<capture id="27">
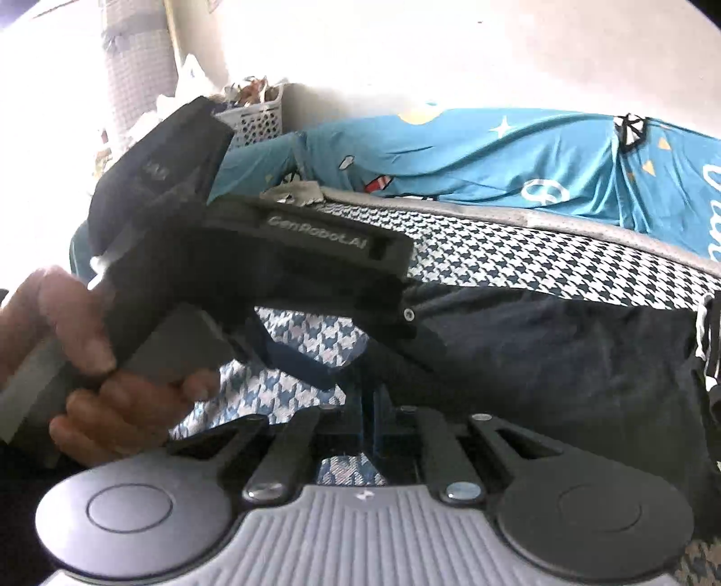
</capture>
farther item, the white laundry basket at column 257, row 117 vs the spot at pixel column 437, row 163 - the white laundry basket at column 257, row 117
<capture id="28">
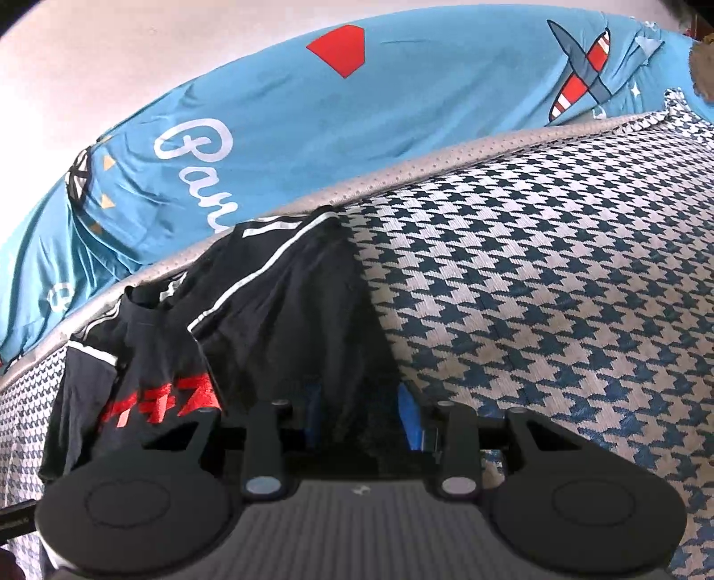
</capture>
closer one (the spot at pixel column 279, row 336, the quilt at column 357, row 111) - the spot at pixel column 279, row 336
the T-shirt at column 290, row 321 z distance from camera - 0.215 m
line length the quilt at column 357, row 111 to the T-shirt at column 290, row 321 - 0.214 m
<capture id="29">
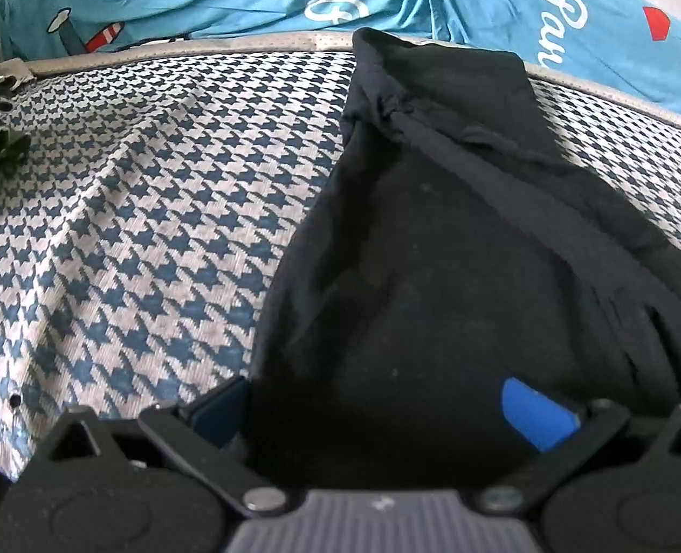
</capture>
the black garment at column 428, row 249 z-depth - 0.202 m
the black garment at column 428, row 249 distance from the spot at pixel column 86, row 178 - 0.251 m
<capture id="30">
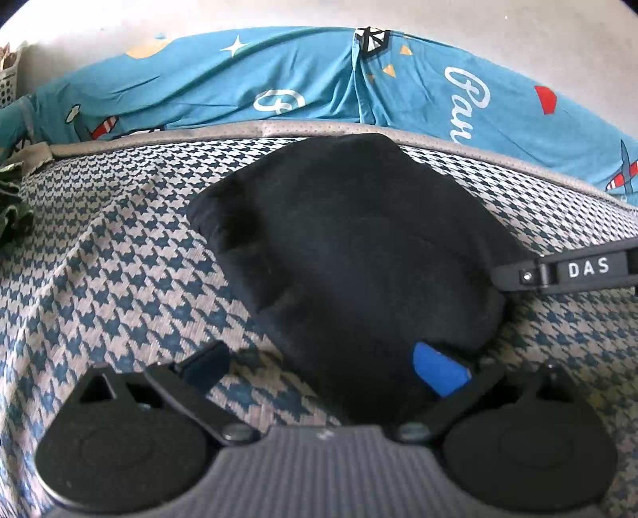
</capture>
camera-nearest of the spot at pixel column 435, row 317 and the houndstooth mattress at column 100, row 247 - the spot at pixel column 435, row 317
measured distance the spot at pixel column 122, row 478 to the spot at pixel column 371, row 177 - 0.220 m
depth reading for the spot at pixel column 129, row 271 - 0.189 m
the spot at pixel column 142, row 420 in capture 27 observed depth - 0.108 m
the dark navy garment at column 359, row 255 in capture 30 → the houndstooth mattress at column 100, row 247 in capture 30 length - 0.215 m
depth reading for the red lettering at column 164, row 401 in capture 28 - 0.205 m
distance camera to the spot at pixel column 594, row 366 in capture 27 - 0.203 m
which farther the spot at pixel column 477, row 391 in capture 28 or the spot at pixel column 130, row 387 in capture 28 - the spot at pixel column 130, row 387 in capture 28
